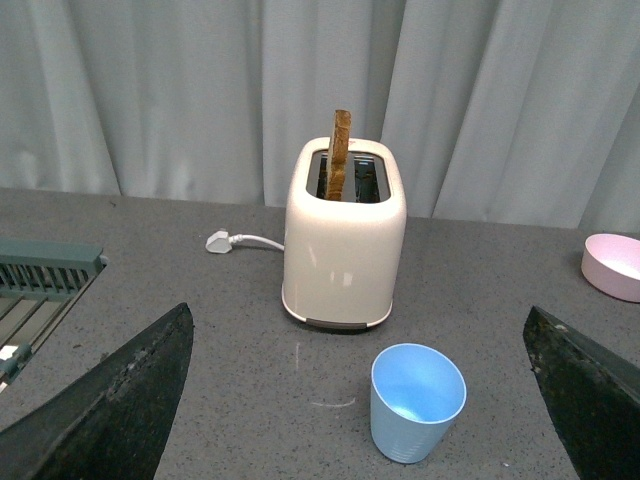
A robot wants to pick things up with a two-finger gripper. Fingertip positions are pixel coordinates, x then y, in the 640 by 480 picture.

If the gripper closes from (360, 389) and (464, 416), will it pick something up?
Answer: Yes

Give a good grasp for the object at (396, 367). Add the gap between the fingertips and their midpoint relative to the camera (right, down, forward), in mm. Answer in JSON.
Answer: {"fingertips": [[363, 381], [464, 420]], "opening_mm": 90, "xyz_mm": [81, 135, 348]}

